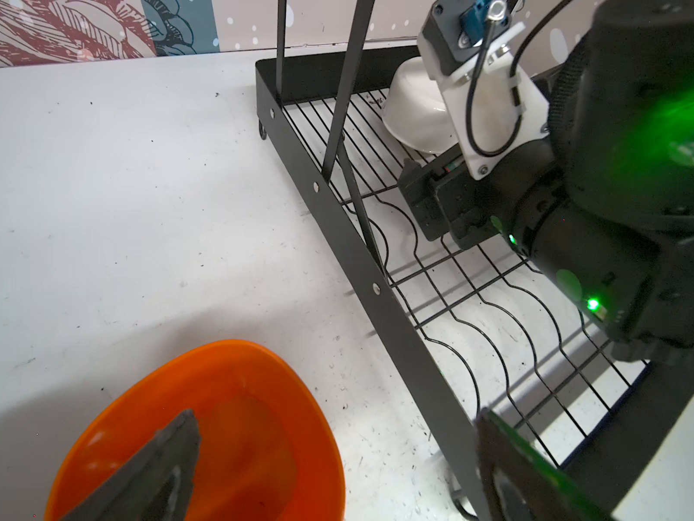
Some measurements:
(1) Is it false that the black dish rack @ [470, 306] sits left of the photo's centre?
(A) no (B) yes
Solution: (B) yes
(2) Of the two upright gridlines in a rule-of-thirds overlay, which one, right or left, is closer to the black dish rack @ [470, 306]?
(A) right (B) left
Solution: (A) right
